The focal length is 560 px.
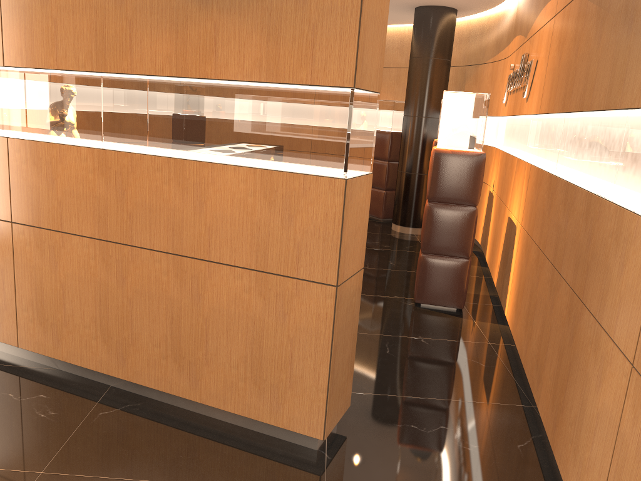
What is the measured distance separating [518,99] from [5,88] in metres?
4.66

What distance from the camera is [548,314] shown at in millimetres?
3352

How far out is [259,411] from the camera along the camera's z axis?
2.96 m

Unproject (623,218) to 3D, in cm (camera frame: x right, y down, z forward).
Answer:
(125, -9, 229)

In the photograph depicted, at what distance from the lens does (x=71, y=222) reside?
322cm

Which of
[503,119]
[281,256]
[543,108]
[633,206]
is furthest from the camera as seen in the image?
[503,119]

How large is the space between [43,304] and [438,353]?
110 inches

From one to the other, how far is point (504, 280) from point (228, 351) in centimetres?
316

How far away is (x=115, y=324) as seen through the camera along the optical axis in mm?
3240

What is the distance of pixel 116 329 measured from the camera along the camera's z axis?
3246mm

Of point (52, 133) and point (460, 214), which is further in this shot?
point (460, 214)

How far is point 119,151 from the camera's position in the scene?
301 centimetres

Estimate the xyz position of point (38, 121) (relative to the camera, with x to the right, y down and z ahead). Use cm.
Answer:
(-162, -68, 319)

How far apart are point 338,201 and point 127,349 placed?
1605 mm

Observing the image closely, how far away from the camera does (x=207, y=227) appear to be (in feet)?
9.43

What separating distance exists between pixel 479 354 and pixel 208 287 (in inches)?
93.6

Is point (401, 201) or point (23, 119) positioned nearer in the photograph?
point (23, 119)

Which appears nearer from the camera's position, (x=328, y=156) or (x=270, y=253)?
(x=328, y=156)

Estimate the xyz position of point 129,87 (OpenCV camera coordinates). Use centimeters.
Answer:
(-100, -80, 291)

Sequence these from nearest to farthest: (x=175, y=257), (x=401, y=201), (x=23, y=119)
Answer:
1. (x=175, y=257)
2. (x=23, y=119)
3. (x=401, y=201)

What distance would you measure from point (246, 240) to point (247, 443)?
109 centimetres

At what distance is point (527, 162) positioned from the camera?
479cm

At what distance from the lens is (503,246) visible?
5.55 m
